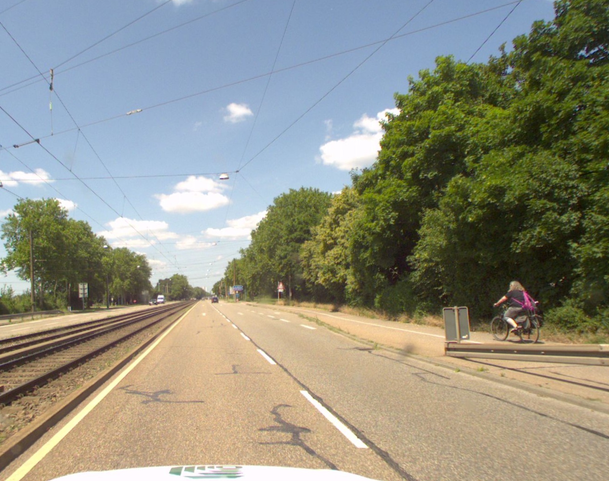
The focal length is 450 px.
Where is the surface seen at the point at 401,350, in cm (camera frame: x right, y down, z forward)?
(245, 294, 1271)

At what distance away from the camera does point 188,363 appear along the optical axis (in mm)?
10314

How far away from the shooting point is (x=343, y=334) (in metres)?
18.3

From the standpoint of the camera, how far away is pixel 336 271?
3714 centimetres

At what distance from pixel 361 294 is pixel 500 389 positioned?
25.8 m

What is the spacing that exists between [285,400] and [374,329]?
13.6m

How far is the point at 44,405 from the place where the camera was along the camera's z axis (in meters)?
5.68

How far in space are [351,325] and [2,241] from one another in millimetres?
57068

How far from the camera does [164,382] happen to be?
25.8 ft

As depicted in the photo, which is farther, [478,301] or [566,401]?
[478,301]

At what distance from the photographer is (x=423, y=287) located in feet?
72.1

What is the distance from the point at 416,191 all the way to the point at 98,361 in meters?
16.7

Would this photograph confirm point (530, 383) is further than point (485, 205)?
No

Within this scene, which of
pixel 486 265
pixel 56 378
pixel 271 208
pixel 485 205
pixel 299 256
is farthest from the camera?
pixel 271 208

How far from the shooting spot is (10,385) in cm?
729

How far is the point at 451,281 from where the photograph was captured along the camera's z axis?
2001cm

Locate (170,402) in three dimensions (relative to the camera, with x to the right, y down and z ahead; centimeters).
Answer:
(-199, 238, 623)

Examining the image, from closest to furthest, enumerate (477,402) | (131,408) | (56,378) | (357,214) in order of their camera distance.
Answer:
(131,408) → (477,402) → (56,378) → (357,214)

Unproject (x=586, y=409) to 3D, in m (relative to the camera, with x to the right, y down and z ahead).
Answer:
(3.65, 2.29, 6.85)

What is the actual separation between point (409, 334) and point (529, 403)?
1021 centimetres

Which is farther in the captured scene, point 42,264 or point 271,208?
point 271,208

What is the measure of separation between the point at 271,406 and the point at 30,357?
28.0ft

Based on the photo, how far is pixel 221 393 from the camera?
709cm
